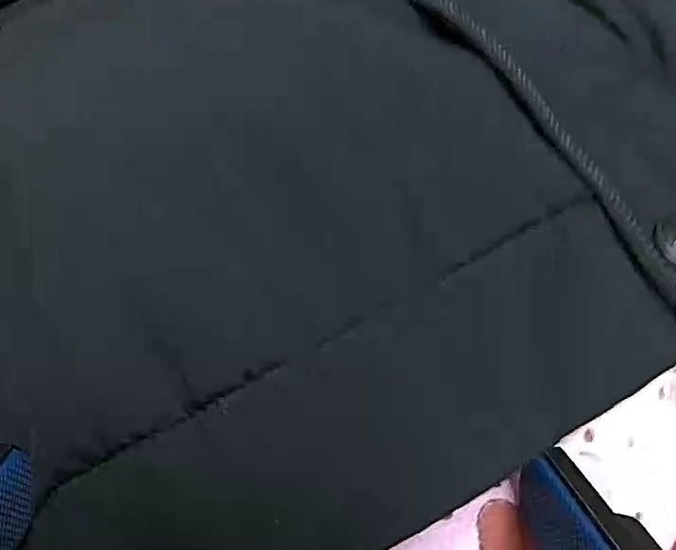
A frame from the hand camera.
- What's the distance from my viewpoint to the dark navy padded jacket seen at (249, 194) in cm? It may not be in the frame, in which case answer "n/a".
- 11.3 centimeters
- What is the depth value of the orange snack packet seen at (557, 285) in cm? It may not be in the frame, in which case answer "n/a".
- n/a
